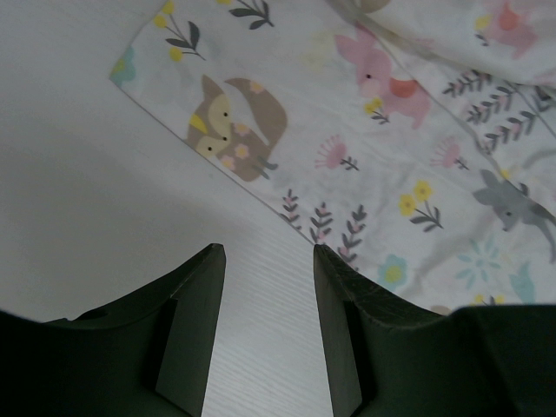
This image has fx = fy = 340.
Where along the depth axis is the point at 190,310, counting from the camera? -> That's 9.6 cm.
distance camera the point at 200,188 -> About 20.2 cm from the camera.
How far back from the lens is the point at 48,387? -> It's roughly 4.4 cm from the lens.
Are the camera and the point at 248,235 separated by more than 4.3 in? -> Yes
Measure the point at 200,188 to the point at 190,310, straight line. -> About 11.7 cm apart.
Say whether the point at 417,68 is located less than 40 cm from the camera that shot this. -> Yes
